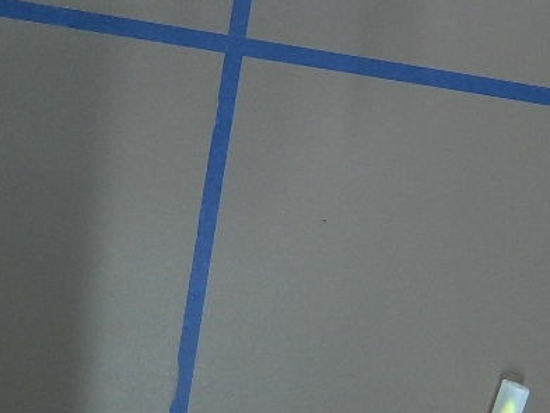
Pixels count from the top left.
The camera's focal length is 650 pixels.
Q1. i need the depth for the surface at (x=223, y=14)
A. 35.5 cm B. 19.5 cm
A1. A. 35.5 cm

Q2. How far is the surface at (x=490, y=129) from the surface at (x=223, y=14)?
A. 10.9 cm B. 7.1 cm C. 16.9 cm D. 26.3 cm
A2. C. 16.9 cm

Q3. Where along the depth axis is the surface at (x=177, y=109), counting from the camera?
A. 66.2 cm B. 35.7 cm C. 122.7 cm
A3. B. 35.7 cm

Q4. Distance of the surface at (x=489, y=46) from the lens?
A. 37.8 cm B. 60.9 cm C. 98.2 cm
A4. A. 37.8 cm

